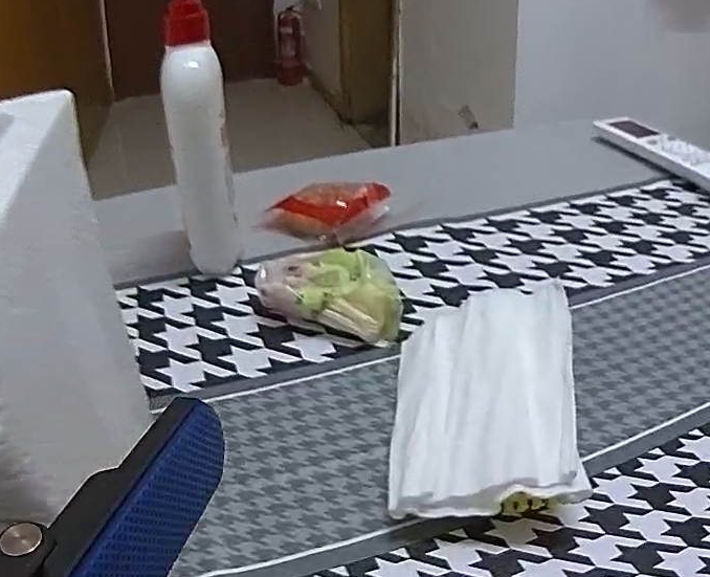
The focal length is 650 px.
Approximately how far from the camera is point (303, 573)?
0.772ft

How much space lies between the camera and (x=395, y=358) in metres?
0.343

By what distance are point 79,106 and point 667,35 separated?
2.387 m

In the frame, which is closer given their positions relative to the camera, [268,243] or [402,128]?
[268,243]

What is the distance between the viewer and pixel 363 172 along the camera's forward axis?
0.558m

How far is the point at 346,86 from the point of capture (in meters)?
2.907

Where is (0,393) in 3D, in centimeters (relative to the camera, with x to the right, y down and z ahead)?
(-7.2, 2.3, 11.5)

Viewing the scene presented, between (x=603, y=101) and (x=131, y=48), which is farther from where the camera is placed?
(x=131, y=48)

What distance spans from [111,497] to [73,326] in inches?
4.55

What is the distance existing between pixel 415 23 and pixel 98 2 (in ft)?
7.653

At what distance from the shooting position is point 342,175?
0.555 metres

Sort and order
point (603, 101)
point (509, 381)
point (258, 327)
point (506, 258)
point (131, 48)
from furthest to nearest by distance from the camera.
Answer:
point (131, 48) → point (603, 101) → point (506, 258) → point (258, 327) → point (509, 381)

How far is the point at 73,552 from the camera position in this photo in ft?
0.249

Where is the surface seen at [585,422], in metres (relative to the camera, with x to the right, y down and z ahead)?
(0.107, 0.066, 0.288)

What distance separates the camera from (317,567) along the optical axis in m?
0.237

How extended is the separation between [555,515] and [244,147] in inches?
109.50

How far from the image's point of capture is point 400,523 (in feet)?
0.829

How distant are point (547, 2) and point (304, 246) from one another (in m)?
1.171

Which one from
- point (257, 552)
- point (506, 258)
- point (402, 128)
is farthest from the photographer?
point (402, 128)

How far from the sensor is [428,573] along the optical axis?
0.230 metres

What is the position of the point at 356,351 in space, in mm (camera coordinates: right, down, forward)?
(0, 34, 350)

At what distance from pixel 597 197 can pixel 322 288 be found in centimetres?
26.0

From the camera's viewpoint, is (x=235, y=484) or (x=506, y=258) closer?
(x=235, y=484)
